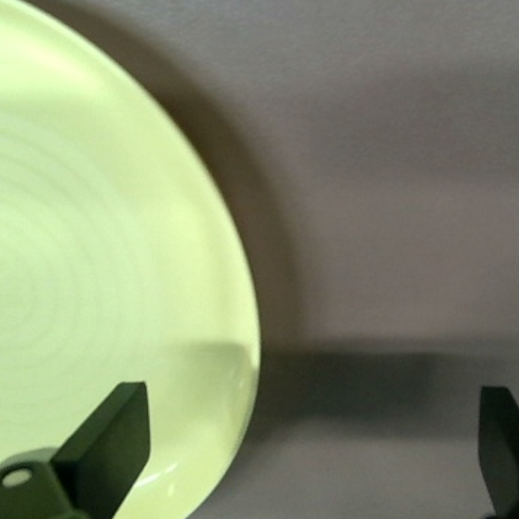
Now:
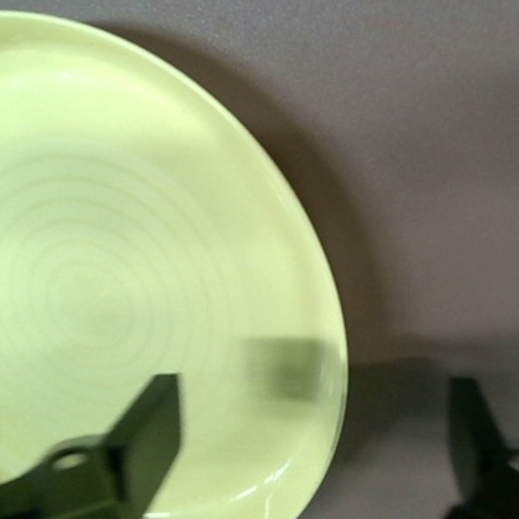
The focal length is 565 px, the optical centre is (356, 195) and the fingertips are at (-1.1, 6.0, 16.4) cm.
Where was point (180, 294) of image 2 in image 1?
[88, 272]
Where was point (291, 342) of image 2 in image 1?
[204, 326]
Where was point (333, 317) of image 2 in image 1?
[246, 301]
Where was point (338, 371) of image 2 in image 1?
[249, 356]
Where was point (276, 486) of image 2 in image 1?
[179, 475]
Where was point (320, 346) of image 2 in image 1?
[233, 331]
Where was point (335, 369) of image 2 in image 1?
[246, 353]
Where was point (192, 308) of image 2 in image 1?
[100, 288]
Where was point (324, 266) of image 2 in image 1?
[238, 247]
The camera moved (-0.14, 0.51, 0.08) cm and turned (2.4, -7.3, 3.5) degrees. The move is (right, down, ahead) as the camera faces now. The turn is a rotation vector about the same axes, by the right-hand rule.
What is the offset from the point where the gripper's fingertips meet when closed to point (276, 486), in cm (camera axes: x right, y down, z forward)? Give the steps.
In image 1: (179, 475)
Lens distortion: small, but the point shifts too little to triangulate reliably
Depth by eye ≈ 17.5 cm
Right of the camera = (x - centre x) × depth / focal length = (276 - 356) × 17.5 / 565 = -2.5 cm
Down from the camera = (y - centre y) × depth / focal length = (486 - 195) × 17.5 / 565 = 9.0 cm
From the fingertips = (right, down, depth) - fingertips = (-2.5, 9.0, 17.5) - (-1.1, 6.0, 16.4) = (-1.4, 3.0, 1.1) cm
If I closed now, would that point be between the fingertips? no
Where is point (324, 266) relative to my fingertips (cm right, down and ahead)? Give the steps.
In image 1: (238, 247)
Lens distortion: small
Corrected for the turn = (238, 247) rotated by (-2.4, 7.3, -3.5) degrees = (315, 275)
Shift in x = 315 - 324 = -9 px, too small to triangulate
Depth by eye ≈ 14.9 cm
Right of the camera = (x - centre x) × depth / focal length = (324 - 356) × 14.9 / 565 = -0.8 cm
Down from the camera = (y - centre y) × depth / focal length = (266 - 195) × 14.9 / 565 = 1.9 cm
From the fingertips = (right, down, depth) - fingertips = (-0.8, 1.9, 14.9) - (-1.1, 6.0, 16.4) = (0.3, -4.1, -1.5) cm
If I closed now, would that point be between the fingertips? no
